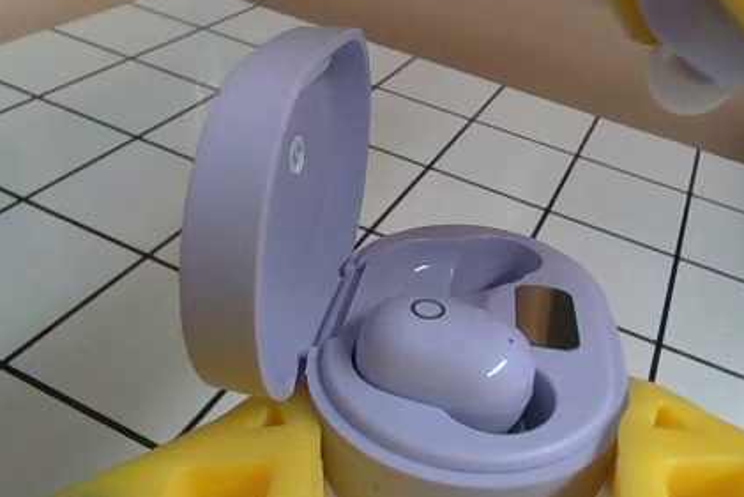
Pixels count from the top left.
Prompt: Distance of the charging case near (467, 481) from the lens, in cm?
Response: Roughly 7.0 centimeters.

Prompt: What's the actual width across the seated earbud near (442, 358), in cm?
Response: Something like 1.3 centimeters.

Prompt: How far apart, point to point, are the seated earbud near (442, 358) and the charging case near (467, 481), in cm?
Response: Somewhere around 1.3 centimeters.

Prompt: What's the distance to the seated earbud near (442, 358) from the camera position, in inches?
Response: Its depth is about 3.0 inches.

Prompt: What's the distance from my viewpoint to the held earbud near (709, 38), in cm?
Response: Depth: 7.4 centimeters.

